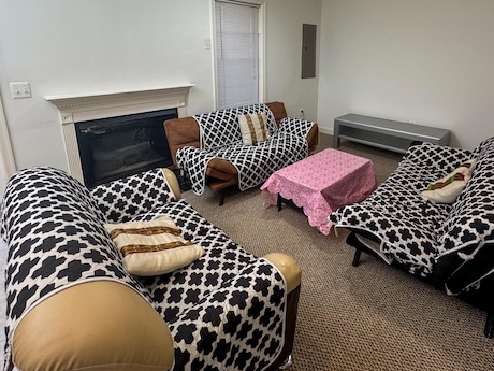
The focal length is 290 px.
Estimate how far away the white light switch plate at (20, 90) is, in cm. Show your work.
Opposite edges: (9, 90), (31, 90)
True size ≈ 17.6 cm
Size in pixels = 31 − 9 = 22 px
Depth = focal length × true size / size in pixels = 290 × 17.6 / 22 = 232.0 cm
